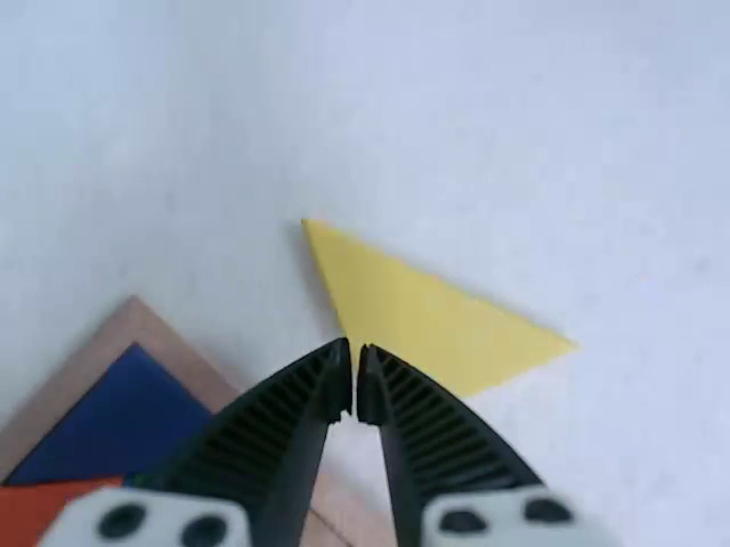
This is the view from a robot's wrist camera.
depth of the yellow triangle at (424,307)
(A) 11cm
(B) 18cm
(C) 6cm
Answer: B
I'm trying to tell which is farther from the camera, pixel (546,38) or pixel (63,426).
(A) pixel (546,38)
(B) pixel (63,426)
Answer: A
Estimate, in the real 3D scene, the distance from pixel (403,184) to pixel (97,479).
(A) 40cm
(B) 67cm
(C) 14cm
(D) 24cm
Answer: C
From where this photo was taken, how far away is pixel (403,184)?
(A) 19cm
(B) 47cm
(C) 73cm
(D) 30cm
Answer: A
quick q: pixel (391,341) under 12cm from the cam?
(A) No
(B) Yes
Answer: A
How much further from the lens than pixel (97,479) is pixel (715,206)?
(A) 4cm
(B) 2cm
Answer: A
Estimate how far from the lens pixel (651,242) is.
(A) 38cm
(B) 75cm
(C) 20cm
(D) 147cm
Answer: C
